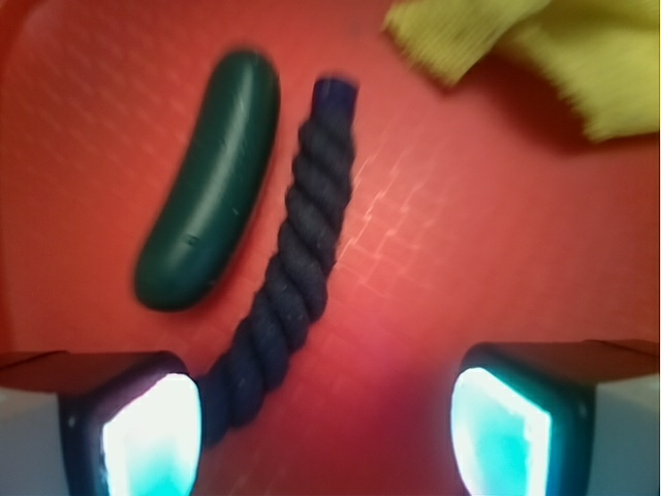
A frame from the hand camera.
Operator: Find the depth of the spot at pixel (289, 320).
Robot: About 8.6 centimetres.
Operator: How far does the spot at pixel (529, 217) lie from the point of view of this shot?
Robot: Roughly 10.5 centimetres from the viewpoint.
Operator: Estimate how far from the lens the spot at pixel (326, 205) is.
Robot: It's roughly 8.9 centimetres from the lens.
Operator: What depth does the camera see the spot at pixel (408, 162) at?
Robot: I'd estimate 10.6 centimetres.
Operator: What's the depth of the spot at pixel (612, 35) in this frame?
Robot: It's 9.4 centimetres away.
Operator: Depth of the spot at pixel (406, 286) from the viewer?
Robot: About 10.2 centimetres from the camera.
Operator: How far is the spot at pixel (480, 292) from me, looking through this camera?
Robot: Approximately 10.2 centimetres.
